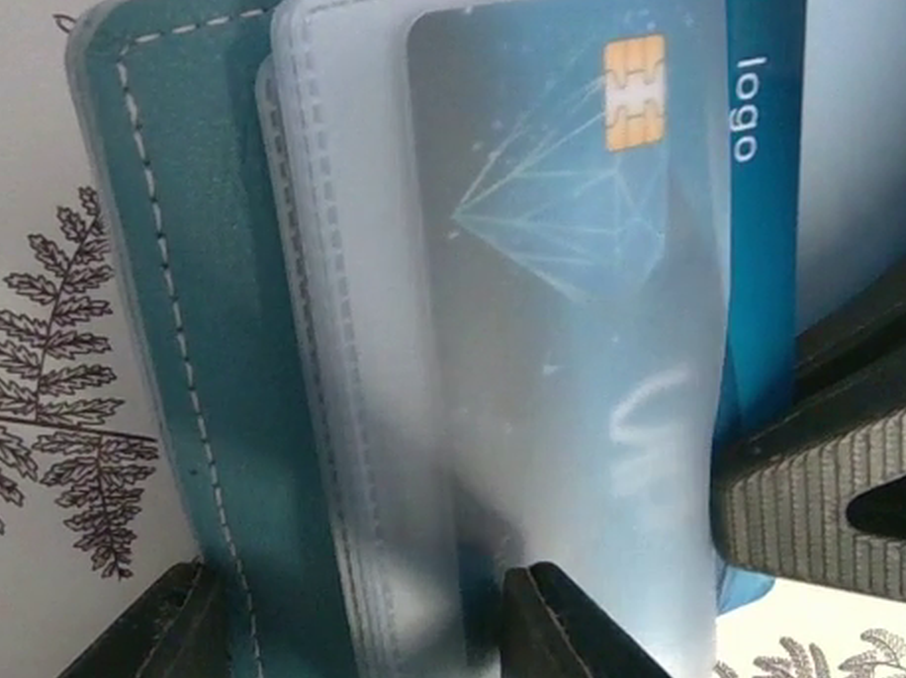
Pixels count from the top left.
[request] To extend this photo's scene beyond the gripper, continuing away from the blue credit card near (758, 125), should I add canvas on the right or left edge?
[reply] left
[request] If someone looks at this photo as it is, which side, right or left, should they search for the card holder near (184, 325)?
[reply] left
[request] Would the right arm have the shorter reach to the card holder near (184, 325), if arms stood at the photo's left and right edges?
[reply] no
